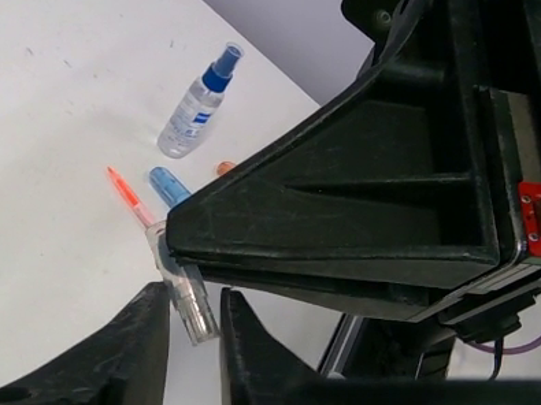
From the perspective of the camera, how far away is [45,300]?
37.4 centimetres

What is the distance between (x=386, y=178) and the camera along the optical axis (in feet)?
0.48

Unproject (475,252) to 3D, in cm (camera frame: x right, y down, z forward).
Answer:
(4.8, 1.2, 13.1)

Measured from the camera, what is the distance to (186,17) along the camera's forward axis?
68.5 centimetres

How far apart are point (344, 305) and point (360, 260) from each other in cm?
3.4

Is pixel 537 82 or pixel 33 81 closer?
pixel 537 82

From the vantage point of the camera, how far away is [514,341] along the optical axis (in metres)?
0.68

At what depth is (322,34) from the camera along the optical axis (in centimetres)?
73.2

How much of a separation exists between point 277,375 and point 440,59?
0.12 metres

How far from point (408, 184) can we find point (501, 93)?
3.4 centimetres

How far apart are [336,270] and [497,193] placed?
0.04 meters

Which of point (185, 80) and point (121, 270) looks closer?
point (121, 270)

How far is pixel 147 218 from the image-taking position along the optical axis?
0.46 meters

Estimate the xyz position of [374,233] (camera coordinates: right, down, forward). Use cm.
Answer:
(2.7, 0.8, 14.5)

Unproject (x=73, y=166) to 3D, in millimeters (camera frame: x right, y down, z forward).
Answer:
(-172, -32, 456)

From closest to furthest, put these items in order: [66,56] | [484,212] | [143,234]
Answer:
1. [484,212]
2. [143,234]
3. [66,56]

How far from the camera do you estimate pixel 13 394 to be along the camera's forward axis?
2.67 inches

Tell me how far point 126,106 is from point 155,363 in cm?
44.8

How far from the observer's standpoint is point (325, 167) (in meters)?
0.15

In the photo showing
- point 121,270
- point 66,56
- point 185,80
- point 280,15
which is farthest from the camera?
point 280,15

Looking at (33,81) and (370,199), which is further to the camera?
(33,81)

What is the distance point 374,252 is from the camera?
0.13 m

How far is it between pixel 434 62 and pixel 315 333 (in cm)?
37.8
